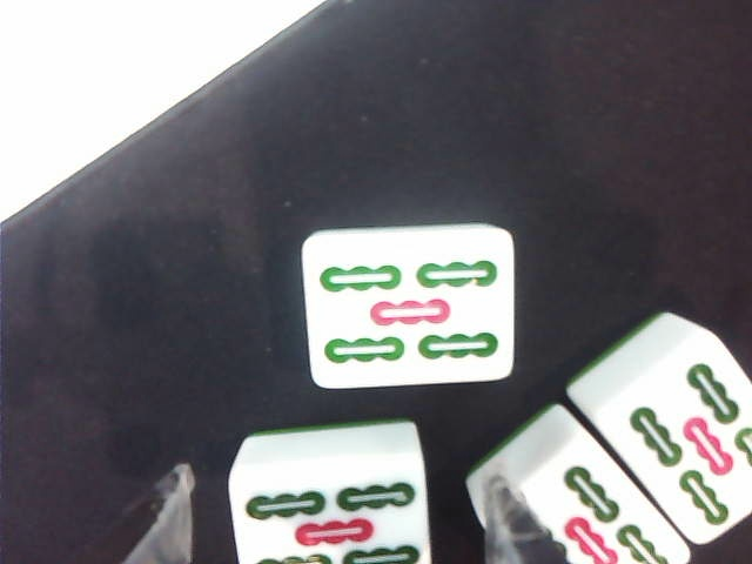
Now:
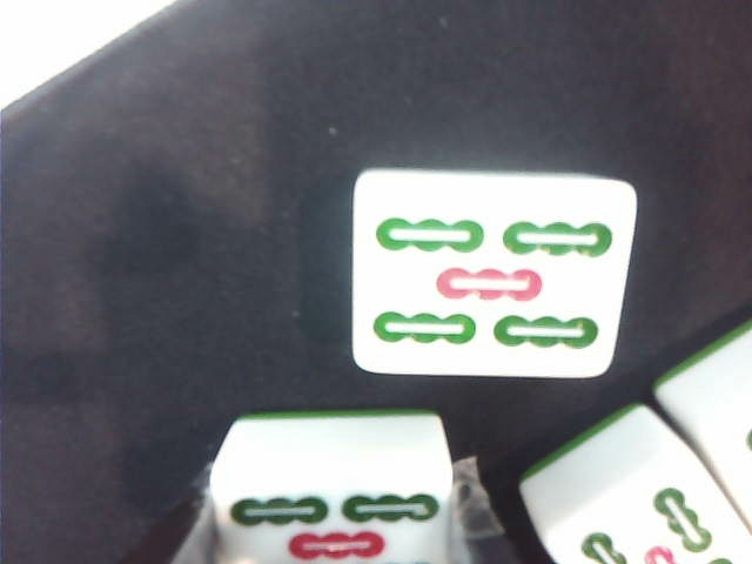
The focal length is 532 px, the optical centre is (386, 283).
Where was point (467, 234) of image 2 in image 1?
[388, 275]
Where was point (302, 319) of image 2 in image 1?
[274, 353]
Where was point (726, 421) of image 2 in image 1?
[612, 408]
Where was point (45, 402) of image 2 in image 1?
[64, 440]
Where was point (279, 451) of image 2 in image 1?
[257, 461]
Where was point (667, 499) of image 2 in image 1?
[576, 477]
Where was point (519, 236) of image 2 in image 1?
[428, 274]
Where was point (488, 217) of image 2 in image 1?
[402, 262]
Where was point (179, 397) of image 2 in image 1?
[175, 427]
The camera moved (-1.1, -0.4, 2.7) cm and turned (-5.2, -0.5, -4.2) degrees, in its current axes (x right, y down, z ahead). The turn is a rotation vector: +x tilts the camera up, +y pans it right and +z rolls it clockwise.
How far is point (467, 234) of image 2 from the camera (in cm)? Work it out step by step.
Match in image 1: (388, 275)
Lens distortion: small
Without the rotation = (388, 275) rotated by (5.2, 0.5, 4.2) degrees = (395, 227)
Shift in x = 395 - 467 = -72 px
Pixels from centre = 395 - 386 = 9 px
Depth = (focal length * move right - pixels from centre * move ahead) / shift = (532 * (-1.1) - 9 * 2.7) / (-72) = (-585.2 - 24.3) / (-72) = -609.5 / (-72) = 8.5 cm
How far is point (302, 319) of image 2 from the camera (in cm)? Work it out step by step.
Match in image 1: (274, 353)
Lens distortion: small
Without the rotation = (274, 353) rotated by (5.2, 0.5, 4.2) degrees = (277, 296)
Shift in x = 277 - 302 = -25 px
Pixels from centre = 277 - 386 = -109 px
Depth = (focal length * move right - pixels from centre * move ahead) / shift = (532 * (-1.1) - (-109) * 2.7) / (-25) = (-585.2 - (-294.3)) / (-25) = -290.9 / (-25) = 11.6 cm
